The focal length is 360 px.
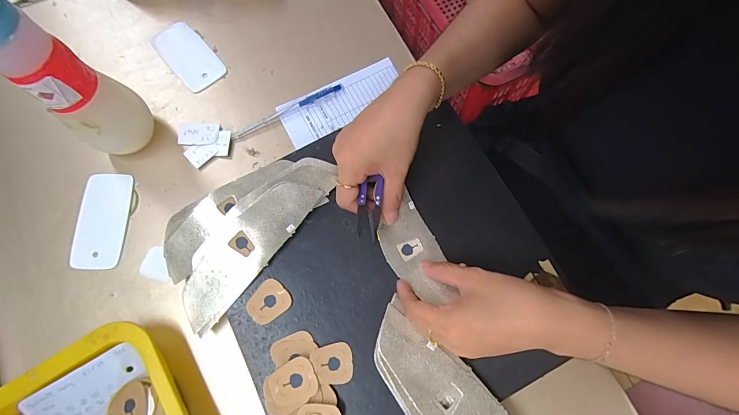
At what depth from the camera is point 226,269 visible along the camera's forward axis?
33.7 cm

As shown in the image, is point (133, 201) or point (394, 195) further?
point (133, 201)

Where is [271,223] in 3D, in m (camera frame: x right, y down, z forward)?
(-0.094, 0.015, 0.344)

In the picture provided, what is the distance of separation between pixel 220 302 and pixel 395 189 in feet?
0.639

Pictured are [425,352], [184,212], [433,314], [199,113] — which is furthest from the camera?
[199,113]

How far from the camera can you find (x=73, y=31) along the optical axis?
444 millimetres

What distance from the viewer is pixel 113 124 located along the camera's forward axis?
1.152ft

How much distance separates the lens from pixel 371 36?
1.483ft

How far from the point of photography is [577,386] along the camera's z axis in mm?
338

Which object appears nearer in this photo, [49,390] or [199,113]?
[49,390]

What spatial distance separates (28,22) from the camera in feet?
0.867

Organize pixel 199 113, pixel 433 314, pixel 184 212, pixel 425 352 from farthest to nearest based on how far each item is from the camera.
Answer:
pixel 199 113 > pixel 184 212 > pixel 425 352 > pixel 433 314

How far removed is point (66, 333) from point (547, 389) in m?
0.470

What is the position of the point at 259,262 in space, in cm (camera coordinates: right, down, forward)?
(-10.4, 5.3, 33.8)

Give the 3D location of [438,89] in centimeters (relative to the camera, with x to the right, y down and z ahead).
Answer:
(6.2, -10.7, 32.2)

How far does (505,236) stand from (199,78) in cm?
39.3

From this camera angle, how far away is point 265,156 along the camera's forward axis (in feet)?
1.329

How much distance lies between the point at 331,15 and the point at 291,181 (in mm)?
247

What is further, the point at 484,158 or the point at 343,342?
the point at 484,158

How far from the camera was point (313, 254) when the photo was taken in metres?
0.351

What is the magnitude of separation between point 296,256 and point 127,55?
0.338 metres

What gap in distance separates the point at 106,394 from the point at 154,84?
33.4cm

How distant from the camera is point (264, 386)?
0.309m
